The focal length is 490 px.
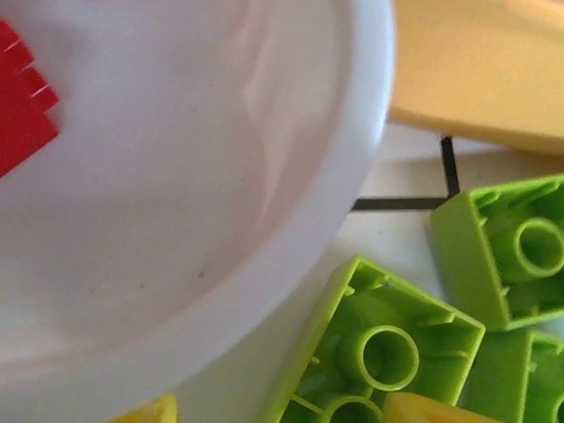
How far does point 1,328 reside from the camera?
10.3 centimetres

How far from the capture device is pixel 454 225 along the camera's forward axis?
11.6 centimetres

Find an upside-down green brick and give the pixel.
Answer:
(371, 362)

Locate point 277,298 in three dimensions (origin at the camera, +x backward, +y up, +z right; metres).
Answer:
(-0.050, -0.009, -0.001)

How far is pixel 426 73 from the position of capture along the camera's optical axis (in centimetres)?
10.3

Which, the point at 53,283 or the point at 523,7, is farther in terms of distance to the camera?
the point at 53,283

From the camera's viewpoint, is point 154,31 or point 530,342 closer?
point 530,342

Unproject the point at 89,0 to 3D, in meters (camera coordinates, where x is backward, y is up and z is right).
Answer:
(-0.128, 0.055, -0.050)

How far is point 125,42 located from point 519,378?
0.122 meters

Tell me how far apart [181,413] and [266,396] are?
0.020 m

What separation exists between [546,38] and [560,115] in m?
0.036

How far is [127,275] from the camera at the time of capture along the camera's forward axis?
10.9cm

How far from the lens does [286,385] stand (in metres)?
0.102

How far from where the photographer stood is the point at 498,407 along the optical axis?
0.327 feet

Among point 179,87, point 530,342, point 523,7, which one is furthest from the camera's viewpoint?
point 179,87

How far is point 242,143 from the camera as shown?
0.120 m

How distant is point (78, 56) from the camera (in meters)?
0.123

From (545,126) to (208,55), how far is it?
0.084 meters
